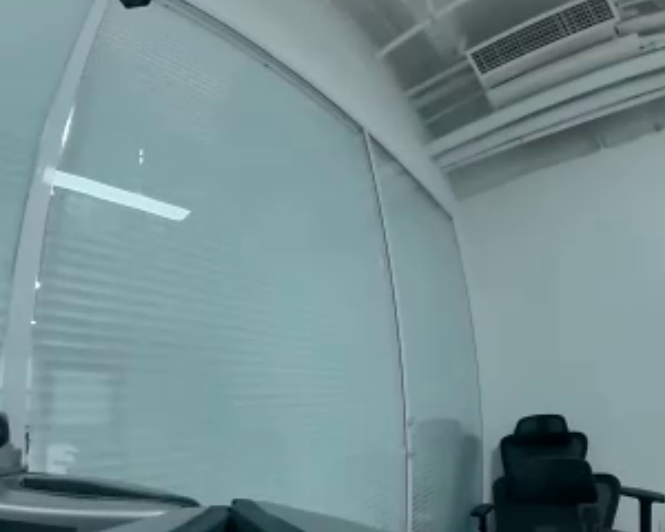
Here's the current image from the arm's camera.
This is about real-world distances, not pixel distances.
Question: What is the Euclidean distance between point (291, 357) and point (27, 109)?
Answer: 0.776m

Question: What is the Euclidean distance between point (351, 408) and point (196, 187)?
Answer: 0.716m

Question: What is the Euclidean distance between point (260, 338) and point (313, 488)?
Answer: 0.393m

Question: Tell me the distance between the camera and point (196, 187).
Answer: 0.721m

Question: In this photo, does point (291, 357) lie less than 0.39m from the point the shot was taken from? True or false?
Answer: false

